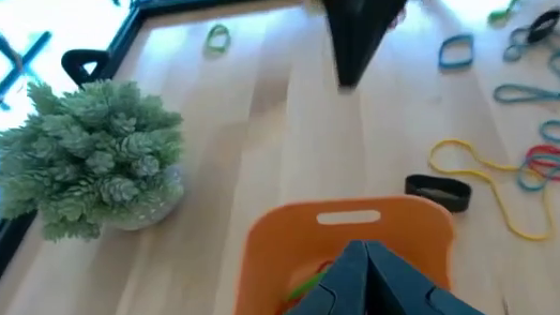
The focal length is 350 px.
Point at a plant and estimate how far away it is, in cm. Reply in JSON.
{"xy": [86, 158], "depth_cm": 26.6}
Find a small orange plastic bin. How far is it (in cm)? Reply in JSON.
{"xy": [292, 243], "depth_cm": 28.1}
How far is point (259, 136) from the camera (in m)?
0.415
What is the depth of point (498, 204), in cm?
31.5
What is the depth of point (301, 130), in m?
0.410
